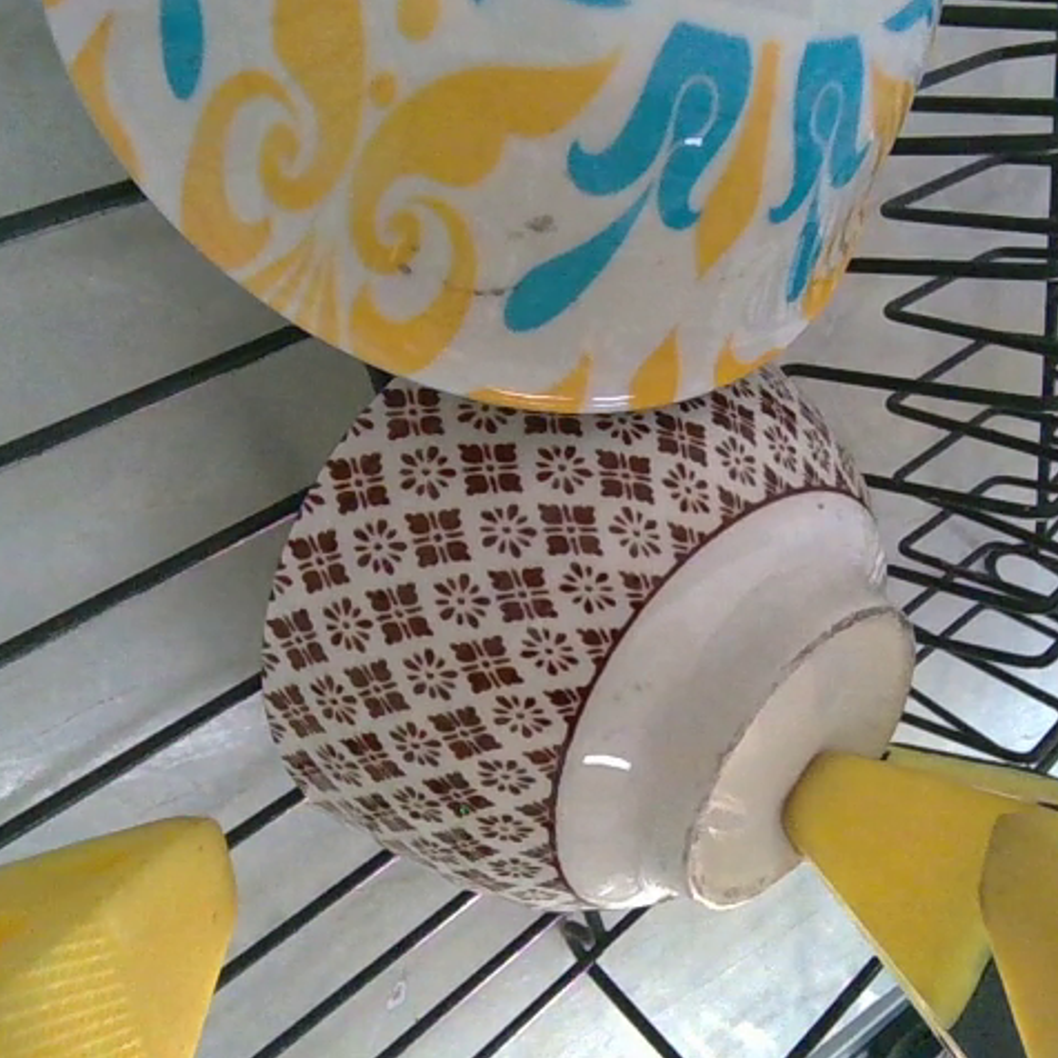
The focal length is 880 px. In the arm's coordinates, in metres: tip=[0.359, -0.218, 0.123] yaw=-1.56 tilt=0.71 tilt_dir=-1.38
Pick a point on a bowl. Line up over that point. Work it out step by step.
Bowl: pixel (570, 645)
Where the gripper would land: (456, 743)
Error right in the picture: about 0.013 m
Error up in the picture: about 0.014 m
Picture right, in the arm's axes = (cos(yaw), sin(yaw)) = (cos(-1.56), sin(-1.56)) = (0.011, -1.000)
Picture up, in the arm's axes = (-sin(yaw), cos(yaw)) = (1.000, 0.011)
Move = error right * picture right + error up * picture up = 0.013 * (0.011, -1.000) + 0.014 * (1.000, 0.011) = (0.014, -0.013) m
New position = tip + move = (0.359, -0.218) + (0.014, -0.013) = (0.373, -0.231) m
Length of the move = sqrt(0.014^2 + (-0.013)^2) = 0.019 m
Lined up to begin with (within 0.02 m)? 0.019 < 0.02, so yes
